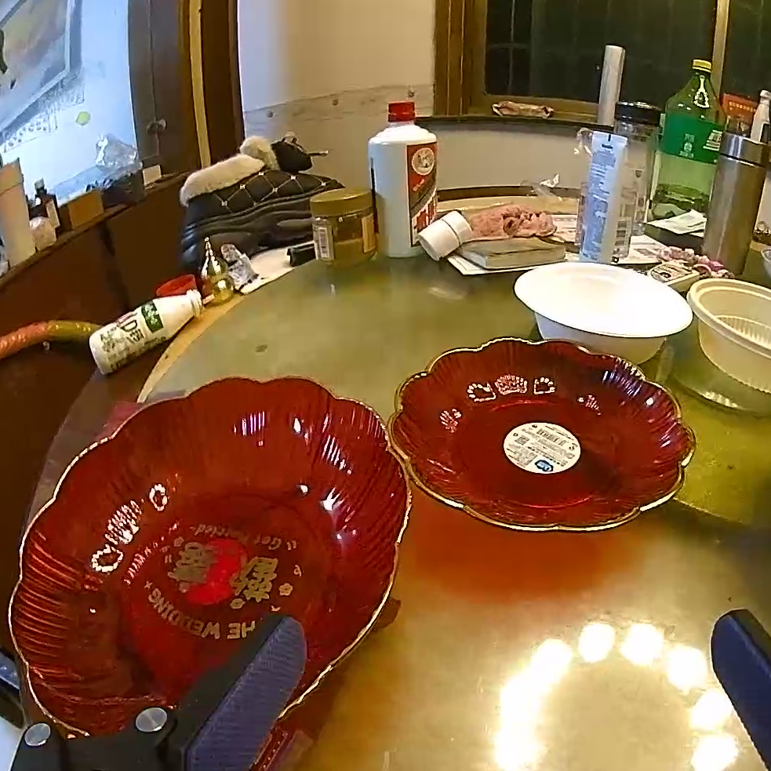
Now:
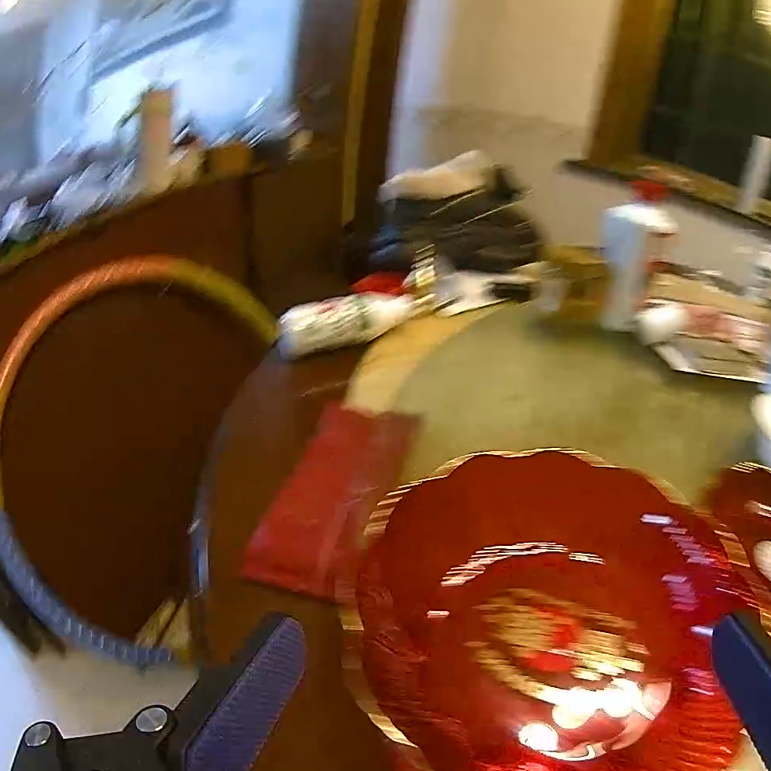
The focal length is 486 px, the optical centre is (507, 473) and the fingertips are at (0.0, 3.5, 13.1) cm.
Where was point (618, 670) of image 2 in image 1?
[273, 593]
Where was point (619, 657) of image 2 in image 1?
[273, 580]
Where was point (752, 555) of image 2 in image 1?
[502, 443]
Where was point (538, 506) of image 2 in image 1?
[200, 439]
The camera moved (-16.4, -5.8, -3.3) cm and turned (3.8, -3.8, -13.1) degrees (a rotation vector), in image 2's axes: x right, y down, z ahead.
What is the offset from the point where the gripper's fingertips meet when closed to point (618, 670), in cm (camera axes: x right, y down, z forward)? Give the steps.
Match in image 1: (273, 593)
Lens distortion: too large to triangulate
Depth ≈ 23.6 cm
Right of the camera ≈ 5.8 cm
Down from the camera ≈ 10.3 cm
Offset = (right, down, depth) - fingertips = (5.8, 10.3, 23.6) - (0.0, 3.5, 13.1) = (5.8, 6.8, 10.5) cm
Between the fingers? no
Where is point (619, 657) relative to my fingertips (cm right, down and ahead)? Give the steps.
Match in image 1: (273, 580)
Lens distortion: too large to triangulate
Depth ≈ 24.1 cm
Right of the camera ≈ 5.9 cm
Down from the camera ≈ 9.8 cm
Offset = (right, down, depth) - fingertips = (5.9, 9.8, 24.1) - (0.0, 3.5, 13.1) = (5.9, 6.3, 11.0) cm
Between the fingers? no
